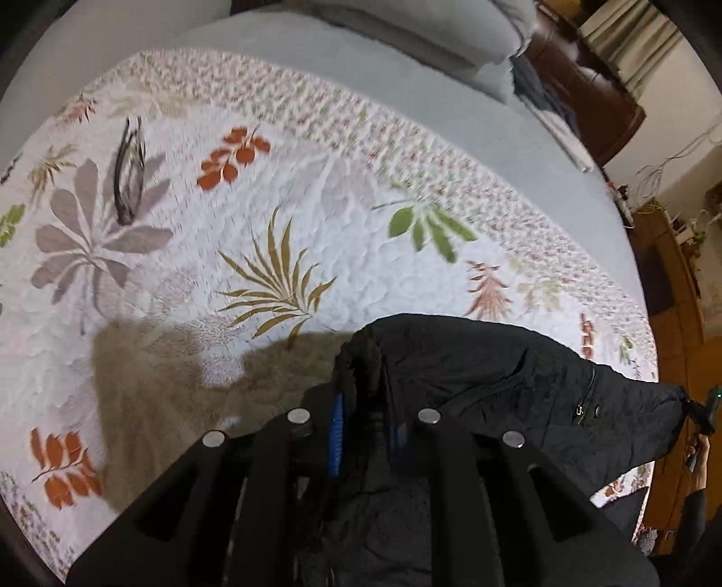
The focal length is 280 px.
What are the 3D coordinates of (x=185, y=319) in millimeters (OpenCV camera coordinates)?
(-125, 16, 165)

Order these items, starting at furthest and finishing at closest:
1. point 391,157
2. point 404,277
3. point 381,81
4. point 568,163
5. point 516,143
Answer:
point 568,163 > point 516,143 > point 381,81 > point 391,157 > point 404,277

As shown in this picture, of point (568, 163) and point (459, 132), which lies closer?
point (459, 132)

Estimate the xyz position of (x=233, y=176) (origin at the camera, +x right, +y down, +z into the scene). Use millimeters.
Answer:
(-120, -112, 220)

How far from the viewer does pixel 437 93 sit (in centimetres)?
47.2

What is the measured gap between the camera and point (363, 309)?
0.23 m

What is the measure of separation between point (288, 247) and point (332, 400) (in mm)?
162

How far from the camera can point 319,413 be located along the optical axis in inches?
3.13

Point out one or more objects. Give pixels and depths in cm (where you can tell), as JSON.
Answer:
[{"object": "black pants", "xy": [518, 398]}, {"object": "flowered quilt", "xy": [270, 180], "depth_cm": 23.5}]

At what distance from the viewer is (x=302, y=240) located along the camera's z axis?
0.745 ft

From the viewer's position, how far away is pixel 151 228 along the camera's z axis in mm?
172

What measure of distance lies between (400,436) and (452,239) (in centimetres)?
27.6

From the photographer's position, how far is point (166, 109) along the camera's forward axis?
0.21m

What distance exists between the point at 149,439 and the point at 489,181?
534mm

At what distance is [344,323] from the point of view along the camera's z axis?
0.713 ft

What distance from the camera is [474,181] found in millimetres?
378

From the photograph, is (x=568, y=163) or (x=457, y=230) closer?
(x=457, y=230)

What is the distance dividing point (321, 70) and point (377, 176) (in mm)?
268
